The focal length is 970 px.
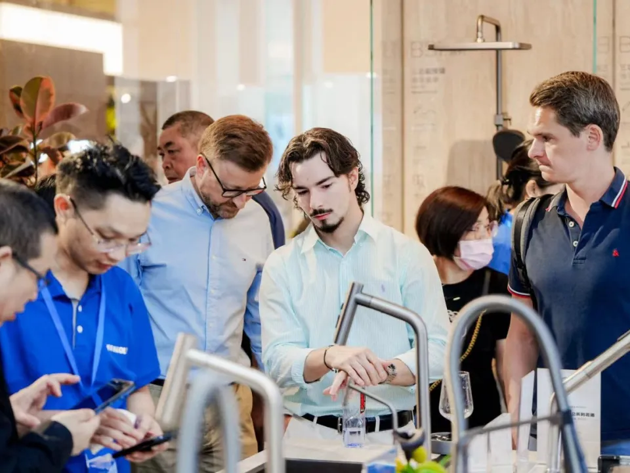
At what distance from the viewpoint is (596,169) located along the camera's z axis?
2.61 m

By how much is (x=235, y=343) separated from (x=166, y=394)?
194 cm

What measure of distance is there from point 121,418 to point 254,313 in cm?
139

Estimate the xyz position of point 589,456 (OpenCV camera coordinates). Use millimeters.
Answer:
(625, 499, 2192)

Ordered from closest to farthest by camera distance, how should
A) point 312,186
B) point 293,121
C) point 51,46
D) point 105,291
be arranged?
point 105,291 → point 312,186 → point 51,46 → point 293,121

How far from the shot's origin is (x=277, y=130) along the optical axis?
575 centimetres

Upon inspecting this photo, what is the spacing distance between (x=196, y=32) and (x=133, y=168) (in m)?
3.56

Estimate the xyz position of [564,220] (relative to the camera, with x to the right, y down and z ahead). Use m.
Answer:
(0.69, -0.04, 2.66)

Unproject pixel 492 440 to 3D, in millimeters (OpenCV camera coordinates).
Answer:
(389, 447, 2114)

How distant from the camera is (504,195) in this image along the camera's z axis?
4.44m

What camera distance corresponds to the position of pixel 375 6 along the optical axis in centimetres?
538

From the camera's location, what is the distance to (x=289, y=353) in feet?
8.63

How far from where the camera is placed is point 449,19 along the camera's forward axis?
5.33 meters

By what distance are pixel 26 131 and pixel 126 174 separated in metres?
2.20

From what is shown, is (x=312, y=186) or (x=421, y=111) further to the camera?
(x=421, y=111)

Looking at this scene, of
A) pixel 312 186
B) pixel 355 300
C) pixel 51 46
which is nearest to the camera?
pixel 355 300

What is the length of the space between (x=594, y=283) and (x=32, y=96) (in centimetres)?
243

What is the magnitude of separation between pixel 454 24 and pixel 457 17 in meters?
0.04

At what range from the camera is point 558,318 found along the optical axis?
258 cm

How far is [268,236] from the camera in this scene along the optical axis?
353 cm

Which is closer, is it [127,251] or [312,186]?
[127,251]

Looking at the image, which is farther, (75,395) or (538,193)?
(538,193)

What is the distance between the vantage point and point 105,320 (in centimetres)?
223
